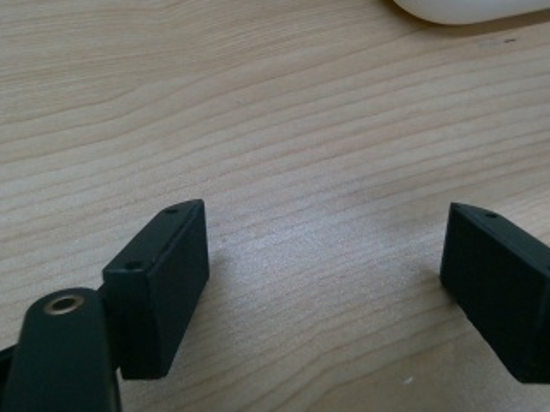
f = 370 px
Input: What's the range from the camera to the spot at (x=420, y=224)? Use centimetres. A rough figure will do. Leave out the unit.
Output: 11
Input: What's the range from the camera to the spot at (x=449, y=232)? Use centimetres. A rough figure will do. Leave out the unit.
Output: 9
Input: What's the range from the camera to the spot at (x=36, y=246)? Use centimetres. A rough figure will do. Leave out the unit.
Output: 11
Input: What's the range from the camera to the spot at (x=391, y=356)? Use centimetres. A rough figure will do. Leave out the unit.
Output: 9
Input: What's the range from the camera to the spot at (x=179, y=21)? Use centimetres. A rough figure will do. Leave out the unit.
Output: 16
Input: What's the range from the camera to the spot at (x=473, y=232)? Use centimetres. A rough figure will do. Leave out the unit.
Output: 8
